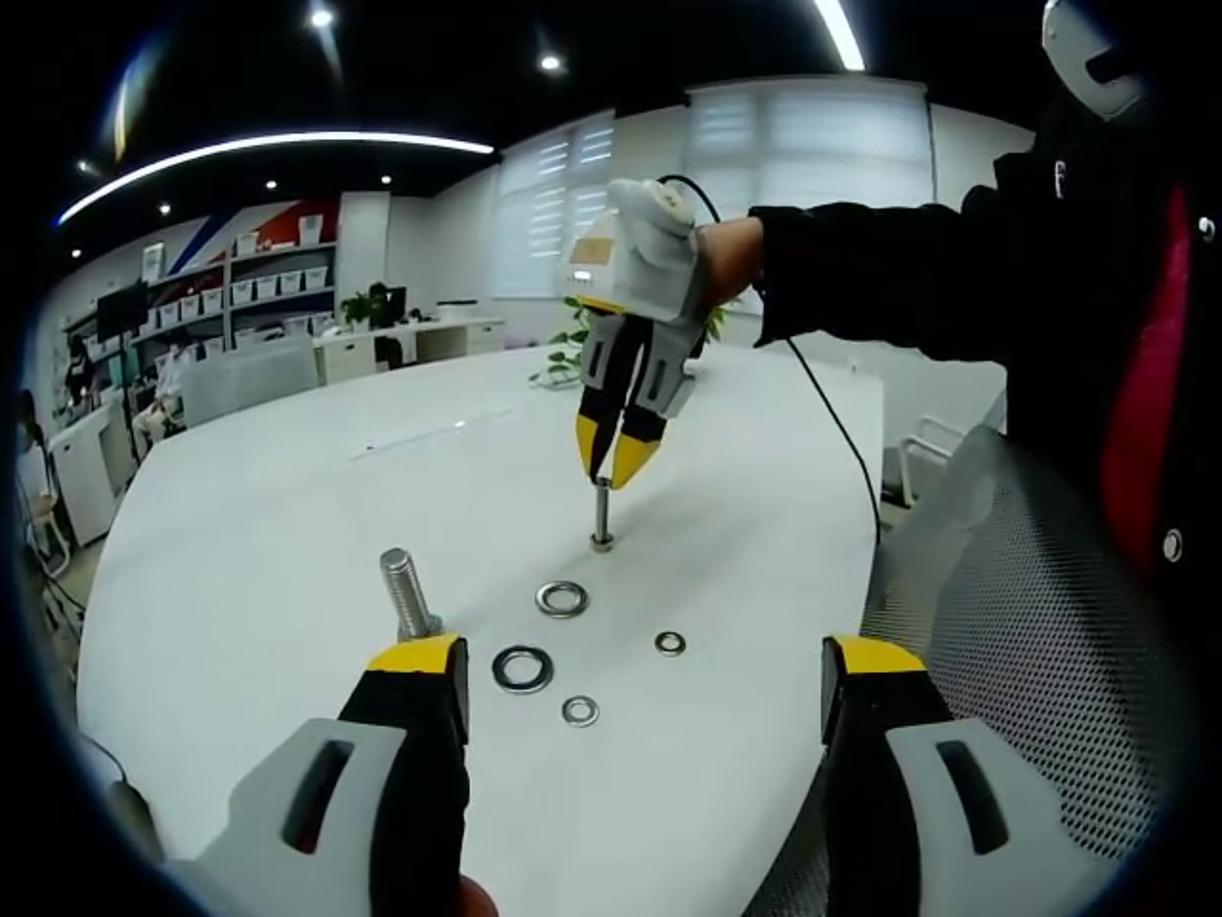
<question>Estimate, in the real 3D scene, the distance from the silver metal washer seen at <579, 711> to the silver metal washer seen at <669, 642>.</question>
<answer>7.5 centimeters</answer>
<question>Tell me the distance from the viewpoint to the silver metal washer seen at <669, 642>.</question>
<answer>23.5 centimeters</answer>
